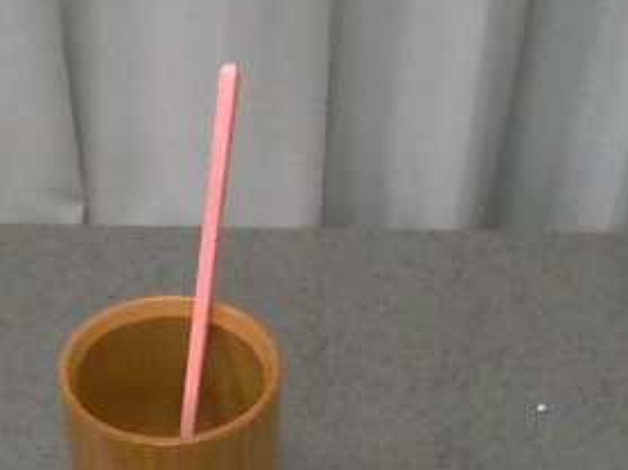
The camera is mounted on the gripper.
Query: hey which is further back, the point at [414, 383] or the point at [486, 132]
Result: the point at [486, 132]
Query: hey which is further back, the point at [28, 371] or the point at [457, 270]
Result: the point at [457, 270]
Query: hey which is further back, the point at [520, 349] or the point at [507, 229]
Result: the point at [507, 229]
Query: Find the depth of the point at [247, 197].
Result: 645 millimetres
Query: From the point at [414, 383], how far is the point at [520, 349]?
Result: 76 millimetres
